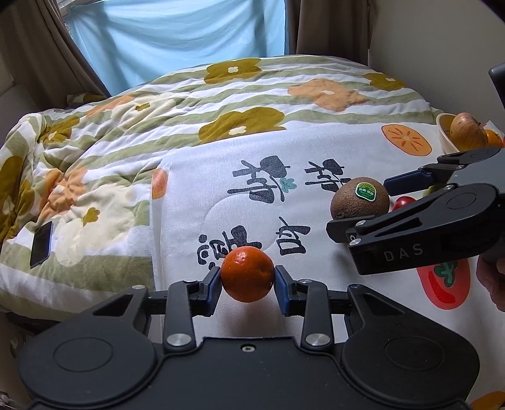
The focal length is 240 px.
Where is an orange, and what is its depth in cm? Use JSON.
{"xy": [246, 272], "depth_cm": 13.3}
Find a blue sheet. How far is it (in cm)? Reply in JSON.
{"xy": [132, 42], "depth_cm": 96.5}
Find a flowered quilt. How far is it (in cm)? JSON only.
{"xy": [79, 168], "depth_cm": 63.1}
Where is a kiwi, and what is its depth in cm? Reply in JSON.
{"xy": [346, 204], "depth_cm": 17.4}
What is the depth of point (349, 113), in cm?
65.0
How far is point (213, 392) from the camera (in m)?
0.04
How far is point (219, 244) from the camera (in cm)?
19.8
